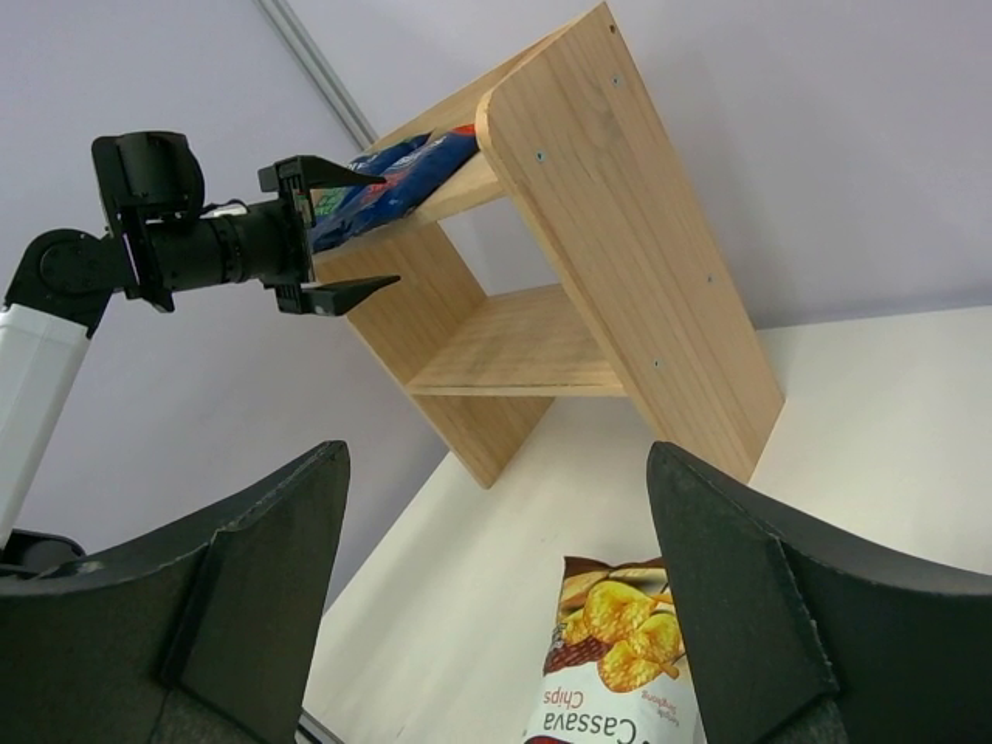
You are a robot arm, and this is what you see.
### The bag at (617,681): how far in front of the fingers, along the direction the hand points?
4 cm

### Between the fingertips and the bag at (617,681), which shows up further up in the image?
the fingertips

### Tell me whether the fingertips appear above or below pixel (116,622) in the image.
above

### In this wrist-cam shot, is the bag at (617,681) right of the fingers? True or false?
true

